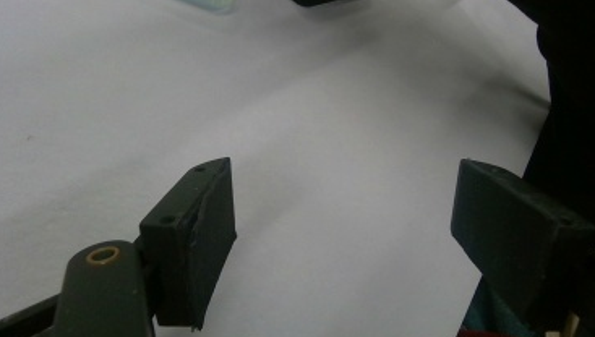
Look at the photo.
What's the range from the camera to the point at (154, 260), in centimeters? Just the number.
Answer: 6.7
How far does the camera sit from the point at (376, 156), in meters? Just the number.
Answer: 0.200
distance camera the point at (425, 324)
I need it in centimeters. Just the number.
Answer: 16.5
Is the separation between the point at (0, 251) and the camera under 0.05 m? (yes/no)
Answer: no
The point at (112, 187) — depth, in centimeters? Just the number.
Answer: 13.4
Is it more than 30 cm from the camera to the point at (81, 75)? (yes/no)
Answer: no
